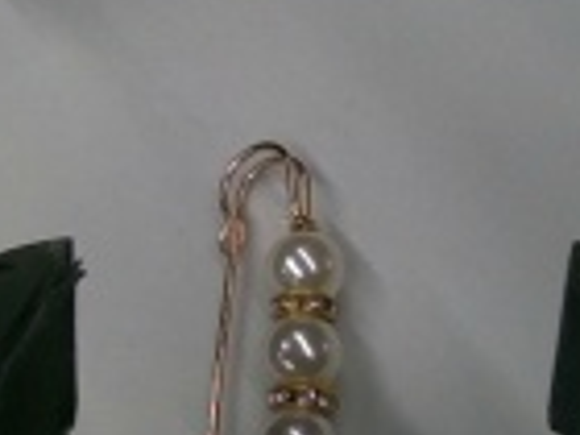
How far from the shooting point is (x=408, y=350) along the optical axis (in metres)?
0.131

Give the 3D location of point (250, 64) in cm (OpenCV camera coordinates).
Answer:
(-0.7, -2.6, 15.6)

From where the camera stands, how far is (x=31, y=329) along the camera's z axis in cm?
7.7

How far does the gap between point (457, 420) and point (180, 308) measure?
0.146 ft

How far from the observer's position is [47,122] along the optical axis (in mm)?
158

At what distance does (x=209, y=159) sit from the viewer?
15.0 centimetres

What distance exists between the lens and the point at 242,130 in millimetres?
151

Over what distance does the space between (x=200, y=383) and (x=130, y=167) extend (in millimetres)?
40

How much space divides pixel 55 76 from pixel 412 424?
88 millimetres

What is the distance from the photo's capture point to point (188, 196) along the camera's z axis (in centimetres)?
14.7

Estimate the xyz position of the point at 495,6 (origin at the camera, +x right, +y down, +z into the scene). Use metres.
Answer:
(0.034, -0.035, 0.153)

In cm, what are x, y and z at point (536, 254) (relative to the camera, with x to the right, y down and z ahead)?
(3.5, 0.5, 13.4)

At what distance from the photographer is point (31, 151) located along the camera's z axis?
15.6 centimetres

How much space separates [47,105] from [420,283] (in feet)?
0.242

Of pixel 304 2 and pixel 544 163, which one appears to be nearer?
pixel 544 163

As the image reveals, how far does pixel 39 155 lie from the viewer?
156 millimetres

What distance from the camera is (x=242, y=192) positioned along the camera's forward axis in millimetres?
145

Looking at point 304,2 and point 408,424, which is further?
point 304,2

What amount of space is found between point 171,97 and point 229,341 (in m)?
0.046
